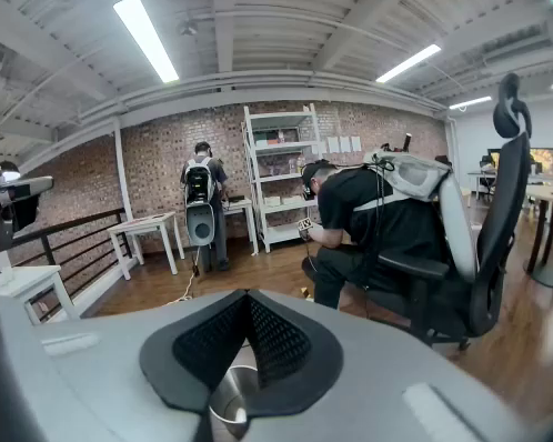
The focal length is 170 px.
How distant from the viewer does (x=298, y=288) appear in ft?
4.439

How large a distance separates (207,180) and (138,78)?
2055mm

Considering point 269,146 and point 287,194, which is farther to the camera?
point 287,194

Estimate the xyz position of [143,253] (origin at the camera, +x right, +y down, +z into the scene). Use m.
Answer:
(-2.132, 0.565, 2.211)

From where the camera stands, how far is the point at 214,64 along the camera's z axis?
1677 millimetres

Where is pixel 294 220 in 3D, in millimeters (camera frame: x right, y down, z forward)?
(291, -8, 2675)

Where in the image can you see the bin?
[232,394]

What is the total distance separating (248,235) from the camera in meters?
2.576

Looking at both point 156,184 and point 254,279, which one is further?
point 156,184

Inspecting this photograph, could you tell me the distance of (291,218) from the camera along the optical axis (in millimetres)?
2655

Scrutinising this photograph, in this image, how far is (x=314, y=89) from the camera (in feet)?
7.741

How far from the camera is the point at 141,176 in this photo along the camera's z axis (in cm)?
195.3

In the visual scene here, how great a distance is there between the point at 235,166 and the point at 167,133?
3.773ft

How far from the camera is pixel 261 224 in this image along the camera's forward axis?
2.428 meters

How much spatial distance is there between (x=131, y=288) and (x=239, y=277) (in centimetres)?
124.9

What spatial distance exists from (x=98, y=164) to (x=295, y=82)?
3386mm

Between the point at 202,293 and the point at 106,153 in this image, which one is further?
the point at 106,153

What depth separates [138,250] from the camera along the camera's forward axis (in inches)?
77.97
